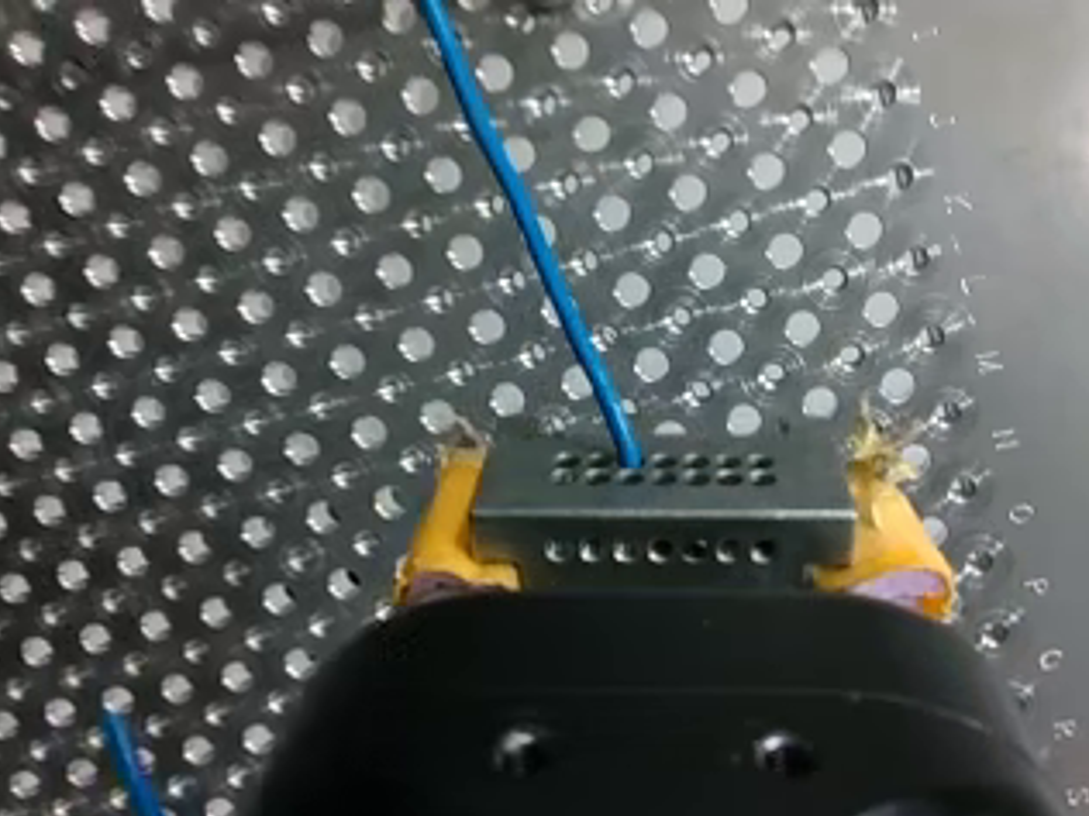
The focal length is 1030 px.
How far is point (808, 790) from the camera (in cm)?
7.1
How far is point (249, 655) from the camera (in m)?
0.300
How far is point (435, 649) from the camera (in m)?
0.083
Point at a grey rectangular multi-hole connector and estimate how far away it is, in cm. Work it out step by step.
Location: (728, 514)
Edge pixels: (473, 513), (852, 513)
Apparent size = 852 - 473 = 379 px
Physical size ≈ 4.3 cm
Distance = focal length · physical size / apparent size = 1030 · 4.3 / 379 = 11.7 cm
